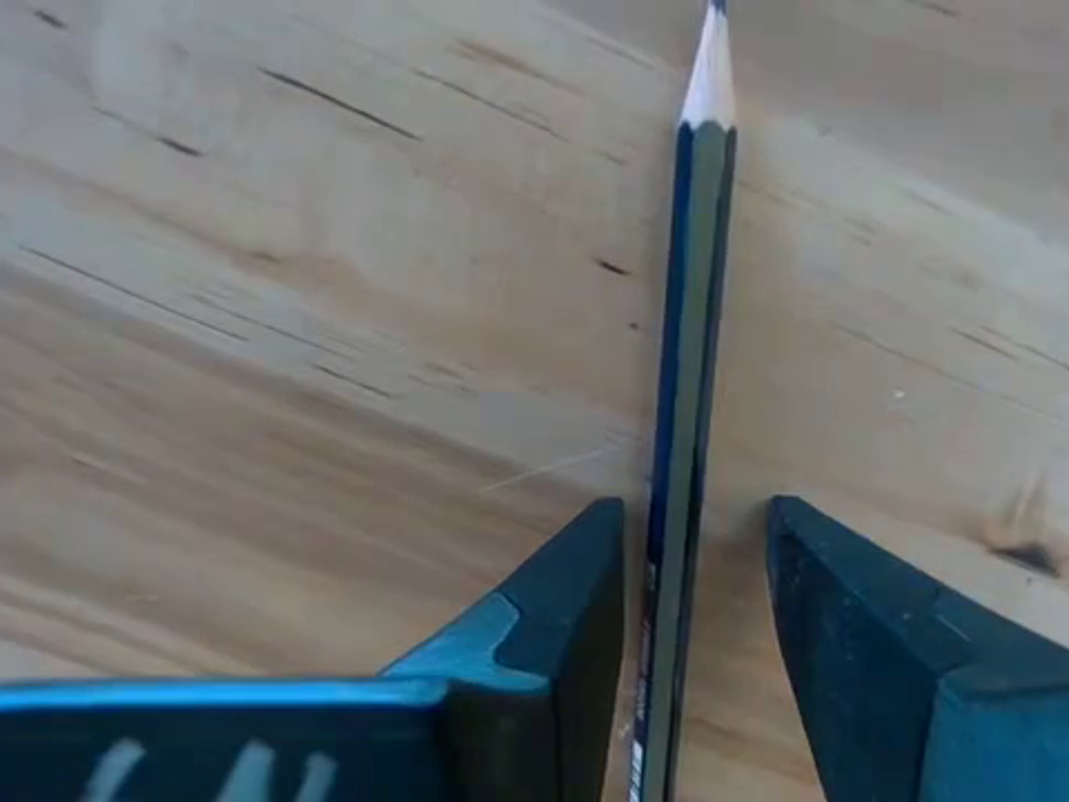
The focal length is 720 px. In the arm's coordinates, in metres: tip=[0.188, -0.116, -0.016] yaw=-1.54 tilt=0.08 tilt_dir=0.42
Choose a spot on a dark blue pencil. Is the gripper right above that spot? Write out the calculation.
Dark blue pencil: pixel (680, 382)
Going straight down, the gripper lands at: (707, 525)
Offset right in the picture: about -0.004 m
Offset up in the picture: about 0.024 m
Picture right, in the arm's axes = (cos(yaw), sin(yaw)) = (cos(-1.54), sin(-1.54)) = (0.031, -1.000)
Picture up, in the arm's axes = (-sin(yaw), cos(yaw)) = (1.000, 0.031)
Move = offset right * picture right + offset up * picture up = -0.004 * (0.031, -1.000) + 0.024 * (1.000, 0.031) = (0.024, 0.005) m
New position = tip + move = (0.188, -0.116) + (0.024, 0.005) = (0.212, -0.111) m
Distance to move = sqrt(0.024^2 + 0.005^2) = 0.025 m
Lined up (within 0.02 m)? 0.025 >= 0.02, so no
